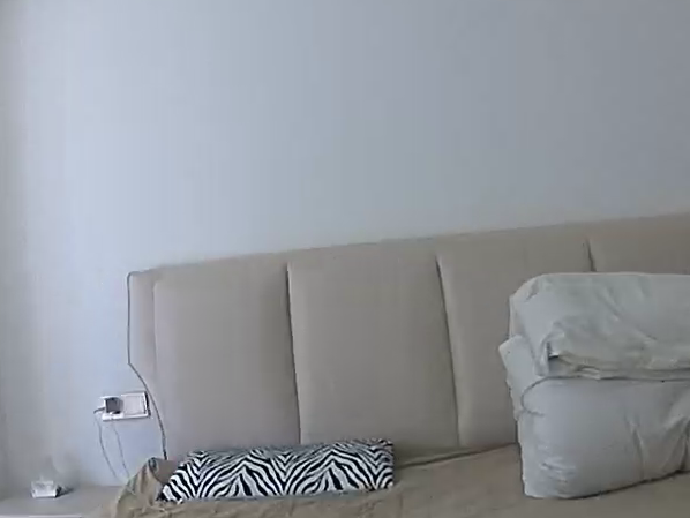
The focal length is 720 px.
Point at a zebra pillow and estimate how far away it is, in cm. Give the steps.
Location: (344, 463)
Edges: (167, 478), (393, 464)
Size in pixels = √((393 - 167)² + (478 - 464)²) = 226 px
Actual size ≈ 61.6 cm
Distance from the camera = focal length · actual size / size in pixels = 720 · 61.6 / 226 = 196.2 cm
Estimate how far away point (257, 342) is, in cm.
215.8
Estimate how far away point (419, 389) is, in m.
2.050
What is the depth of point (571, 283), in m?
1.606
